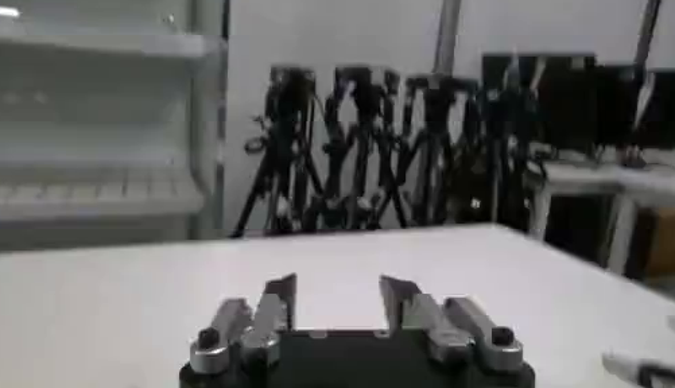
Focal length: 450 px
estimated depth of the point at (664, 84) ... 180.0 cm
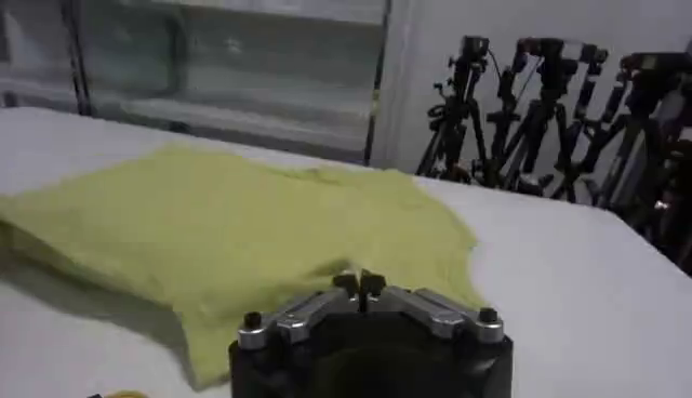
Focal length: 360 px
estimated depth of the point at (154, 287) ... 29.8 cm
